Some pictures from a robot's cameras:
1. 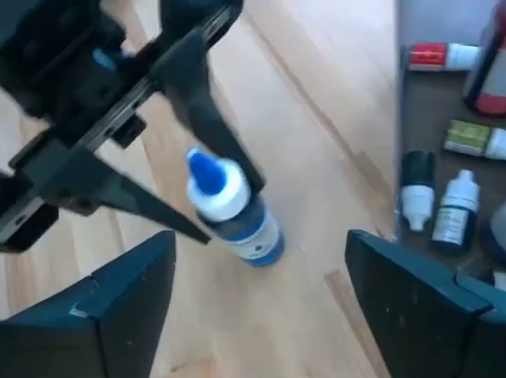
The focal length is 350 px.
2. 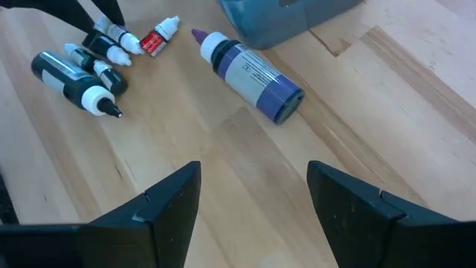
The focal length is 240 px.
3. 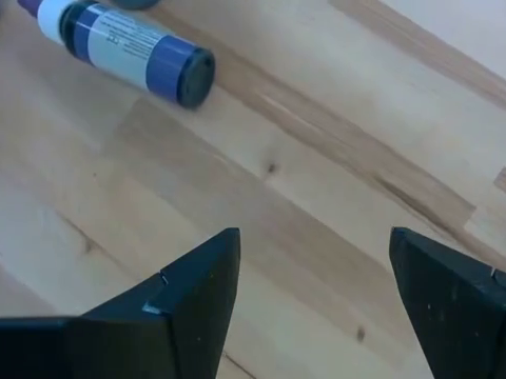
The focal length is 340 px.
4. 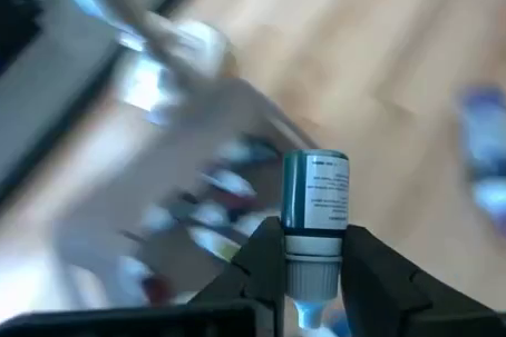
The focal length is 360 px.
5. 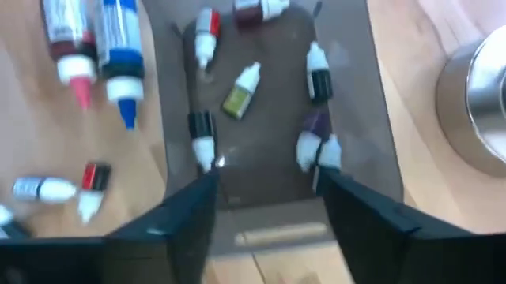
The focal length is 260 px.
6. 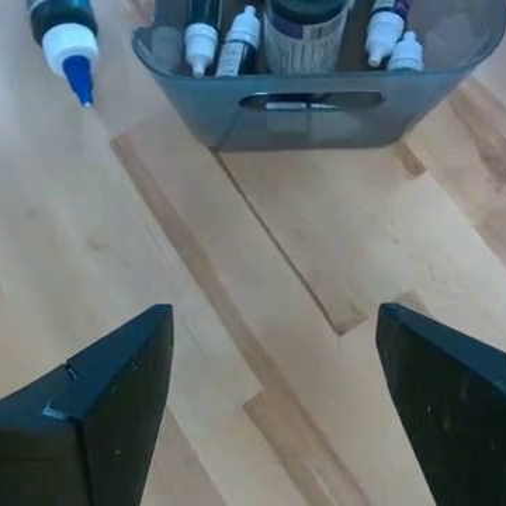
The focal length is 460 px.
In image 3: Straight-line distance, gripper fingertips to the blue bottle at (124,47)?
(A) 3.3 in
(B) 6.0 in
(B)
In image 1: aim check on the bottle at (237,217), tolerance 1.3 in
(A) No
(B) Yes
(B)
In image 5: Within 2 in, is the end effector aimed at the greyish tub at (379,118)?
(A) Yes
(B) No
(B)
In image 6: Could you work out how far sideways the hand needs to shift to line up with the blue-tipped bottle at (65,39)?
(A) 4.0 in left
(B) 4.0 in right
(A)
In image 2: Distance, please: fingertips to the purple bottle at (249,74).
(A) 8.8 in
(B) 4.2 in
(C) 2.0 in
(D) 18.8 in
(B)
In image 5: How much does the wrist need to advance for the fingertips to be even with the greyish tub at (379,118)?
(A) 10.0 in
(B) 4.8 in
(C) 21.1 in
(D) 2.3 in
(B)
